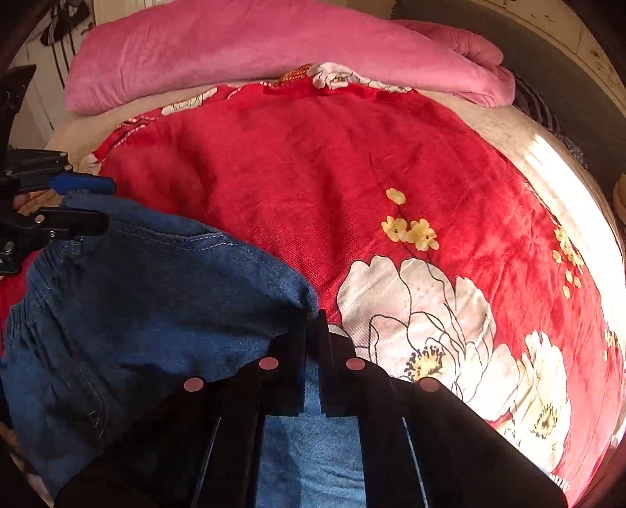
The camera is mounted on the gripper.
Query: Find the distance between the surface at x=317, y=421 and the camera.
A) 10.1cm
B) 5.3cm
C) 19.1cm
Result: A
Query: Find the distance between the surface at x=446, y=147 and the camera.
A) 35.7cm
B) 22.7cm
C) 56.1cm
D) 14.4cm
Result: B
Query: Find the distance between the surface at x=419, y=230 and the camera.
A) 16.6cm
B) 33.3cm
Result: A
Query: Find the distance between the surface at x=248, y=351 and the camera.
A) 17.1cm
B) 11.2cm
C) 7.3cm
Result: B
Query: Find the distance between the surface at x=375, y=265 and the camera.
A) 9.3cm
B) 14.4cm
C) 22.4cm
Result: B
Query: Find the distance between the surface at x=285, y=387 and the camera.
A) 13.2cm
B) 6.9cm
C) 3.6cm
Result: B
